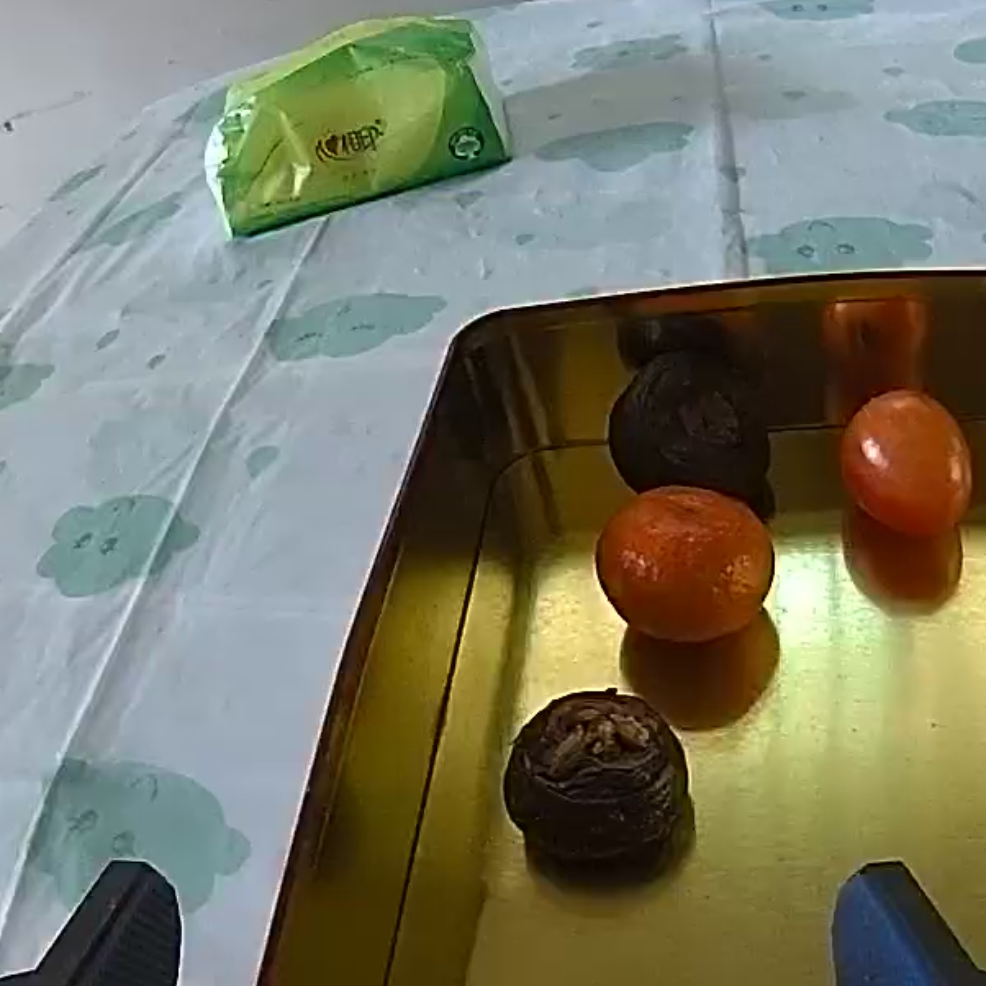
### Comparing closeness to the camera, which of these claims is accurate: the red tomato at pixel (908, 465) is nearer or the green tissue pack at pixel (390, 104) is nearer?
The red tomato is nearer.

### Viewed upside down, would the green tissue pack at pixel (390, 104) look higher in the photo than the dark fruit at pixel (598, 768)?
No.

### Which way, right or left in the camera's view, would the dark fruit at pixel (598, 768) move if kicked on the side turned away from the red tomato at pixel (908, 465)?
Right.

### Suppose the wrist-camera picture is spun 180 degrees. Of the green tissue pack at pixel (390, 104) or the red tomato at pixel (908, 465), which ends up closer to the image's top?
The red tomato.

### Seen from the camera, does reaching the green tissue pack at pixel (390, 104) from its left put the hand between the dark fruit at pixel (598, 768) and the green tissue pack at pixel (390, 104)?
No.

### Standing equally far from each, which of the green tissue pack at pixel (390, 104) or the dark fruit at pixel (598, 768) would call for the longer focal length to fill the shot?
The dark fruit.

